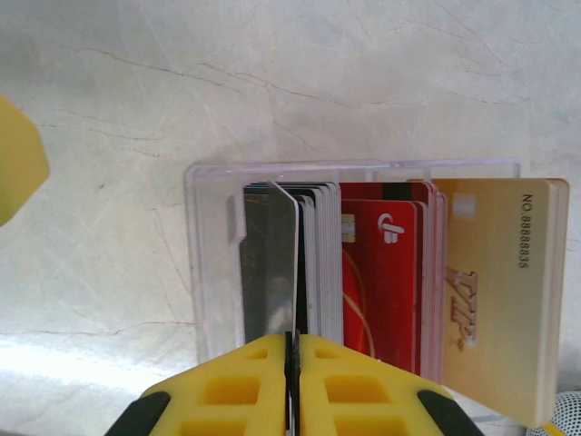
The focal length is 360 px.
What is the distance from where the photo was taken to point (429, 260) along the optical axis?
0.123m

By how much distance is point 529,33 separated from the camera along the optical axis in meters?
0.197

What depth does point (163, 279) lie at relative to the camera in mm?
163

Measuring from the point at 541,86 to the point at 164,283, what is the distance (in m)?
0.232

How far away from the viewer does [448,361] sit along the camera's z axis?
13.3 cm

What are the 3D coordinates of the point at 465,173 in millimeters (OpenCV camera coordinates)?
(99, -26, 197)

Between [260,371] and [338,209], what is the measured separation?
0.220 ft

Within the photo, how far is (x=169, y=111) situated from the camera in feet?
0.509

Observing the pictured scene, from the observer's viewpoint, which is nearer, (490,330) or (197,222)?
(490,330)

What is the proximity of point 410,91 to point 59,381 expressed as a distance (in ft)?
0.710

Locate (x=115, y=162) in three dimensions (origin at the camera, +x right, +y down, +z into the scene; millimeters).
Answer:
(-73, -25, 152)

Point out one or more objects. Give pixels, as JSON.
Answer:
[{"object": "clear box", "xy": [213, 191]}, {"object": "grey card", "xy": [270, 263]}]

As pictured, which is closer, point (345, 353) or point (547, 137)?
point (345, 353)

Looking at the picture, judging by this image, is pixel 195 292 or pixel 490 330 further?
pixel 195 292

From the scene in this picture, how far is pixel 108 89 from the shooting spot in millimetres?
148

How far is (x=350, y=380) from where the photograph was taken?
0.070 m

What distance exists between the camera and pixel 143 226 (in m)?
0.158

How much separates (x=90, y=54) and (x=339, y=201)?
11.8 centimetres
